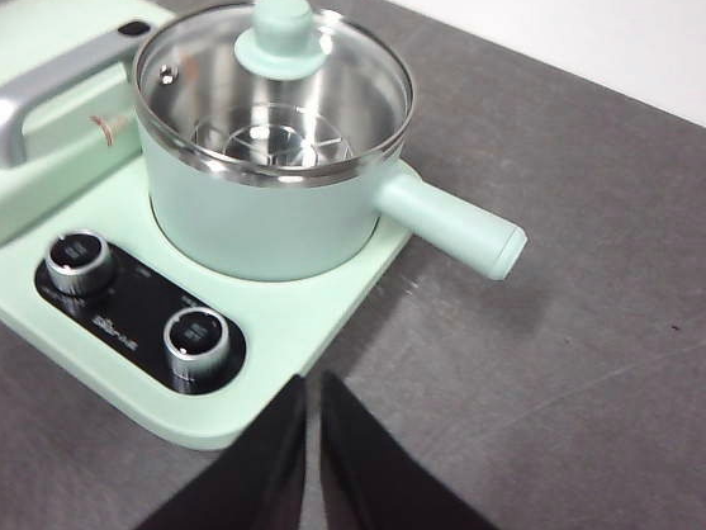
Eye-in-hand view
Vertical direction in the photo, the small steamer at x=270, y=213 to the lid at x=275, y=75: up.
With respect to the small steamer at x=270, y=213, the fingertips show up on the right side of the frame.
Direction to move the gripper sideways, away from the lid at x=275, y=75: right.
